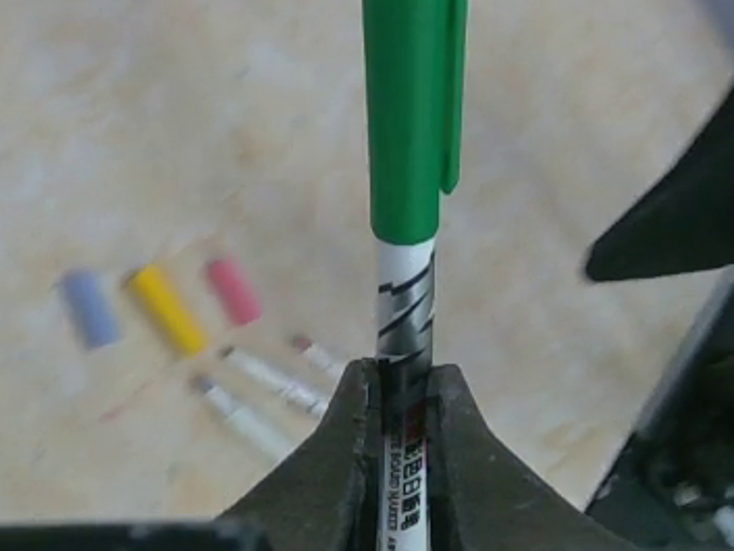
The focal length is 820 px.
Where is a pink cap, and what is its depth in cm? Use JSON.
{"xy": [236, 292], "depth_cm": 36.5}
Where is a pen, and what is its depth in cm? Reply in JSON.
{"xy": [416, 11], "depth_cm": 10.8}
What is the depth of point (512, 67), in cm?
51.0
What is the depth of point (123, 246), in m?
0.344
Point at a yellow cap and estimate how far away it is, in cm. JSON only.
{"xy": [152, 290], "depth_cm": 33.6}
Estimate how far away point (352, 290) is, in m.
0.407
